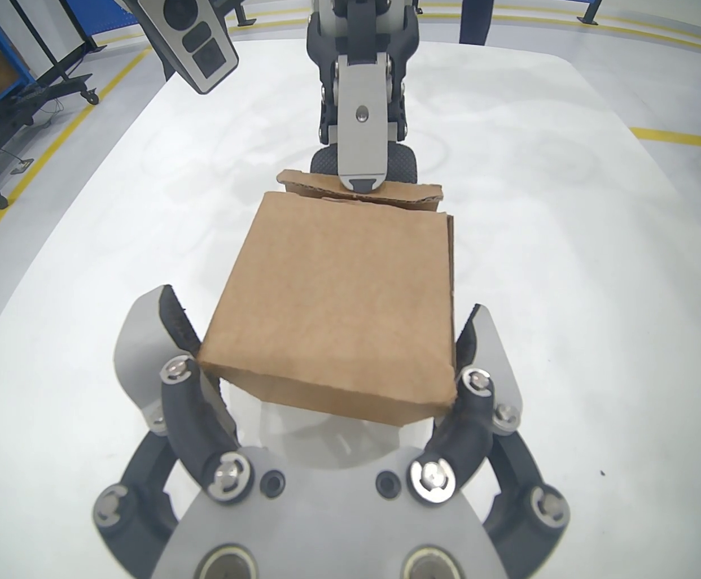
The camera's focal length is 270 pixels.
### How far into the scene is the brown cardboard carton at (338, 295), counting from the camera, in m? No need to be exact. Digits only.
0.09

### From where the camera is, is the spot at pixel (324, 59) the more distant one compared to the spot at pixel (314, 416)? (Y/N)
N

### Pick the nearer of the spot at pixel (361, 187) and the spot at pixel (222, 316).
spot at pixel (222, 316)

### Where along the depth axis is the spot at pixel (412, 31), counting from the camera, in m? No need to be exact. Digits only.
0.11

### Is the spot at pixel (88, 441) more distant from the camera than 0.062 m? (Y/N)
Y

